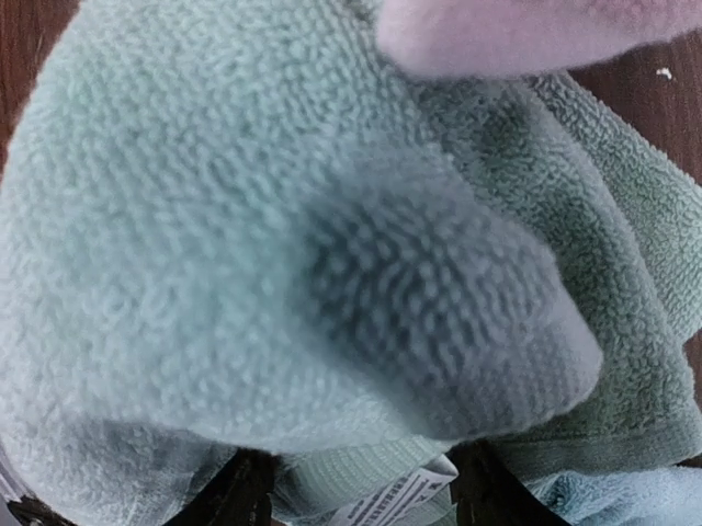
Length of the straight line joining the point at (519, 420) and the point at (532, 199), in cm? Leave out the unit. 4.4
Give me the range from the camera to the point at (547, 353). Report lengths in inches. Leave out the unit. 2.1
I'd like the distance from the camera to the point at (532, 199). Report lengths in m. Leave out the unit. 0.072
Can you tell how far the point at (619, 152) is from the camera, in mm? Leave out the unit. 71
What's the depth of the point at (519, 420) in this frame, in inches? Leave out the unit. 2.2
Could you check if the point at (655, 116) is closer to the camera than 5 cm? No
